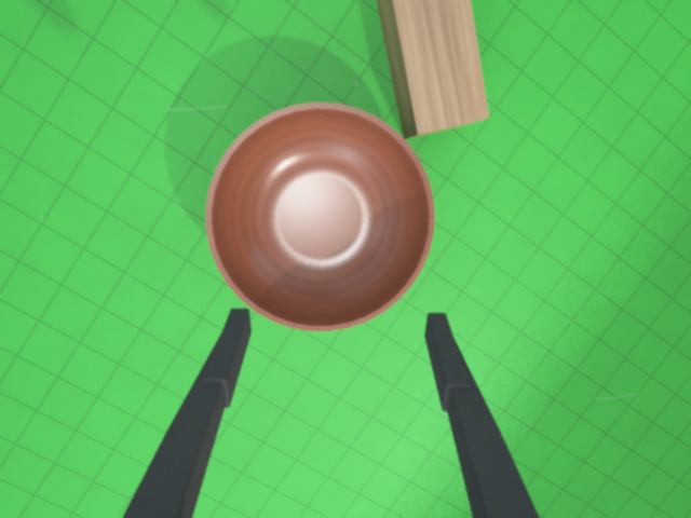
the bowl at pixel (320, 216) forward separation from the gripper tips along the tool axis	11 cm
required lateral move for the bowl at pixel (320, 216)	left
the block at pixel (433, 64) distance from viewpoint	23 cm
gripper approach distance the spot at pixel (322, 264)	10 cm
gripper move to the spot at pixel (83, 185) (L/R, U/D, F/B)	left: 14 cm / up: 1 cm / forward: 11 cm
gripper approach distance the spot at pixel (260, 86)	13 cm
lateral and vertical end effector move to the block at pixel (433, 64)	right: 5 cm / up: 7 cm
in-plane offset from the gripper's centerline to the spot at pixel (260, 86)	left: 4 cm / up: 6 cm
